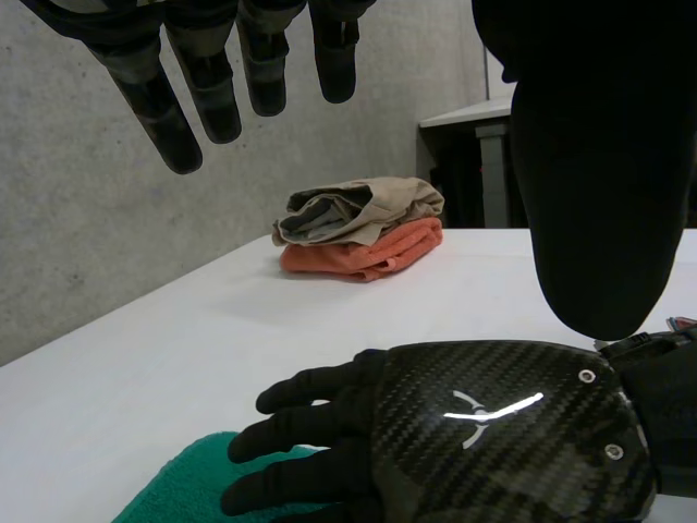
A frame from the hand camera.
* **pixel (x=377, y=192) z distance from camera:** 58 cm.
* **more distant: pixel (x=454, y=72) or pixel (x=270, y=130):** Pixel (x=454, y=72).
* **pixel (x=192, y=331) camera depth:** 57 cm.
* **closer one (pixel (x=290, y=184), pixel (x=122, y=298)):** Pixel (x=122, y=298).
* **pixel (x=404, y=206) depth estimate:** 63 cm.
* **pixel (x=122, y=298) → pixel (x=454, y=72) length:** 192 cm.
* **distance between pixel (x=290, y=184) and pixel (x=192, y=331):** 60 cm.
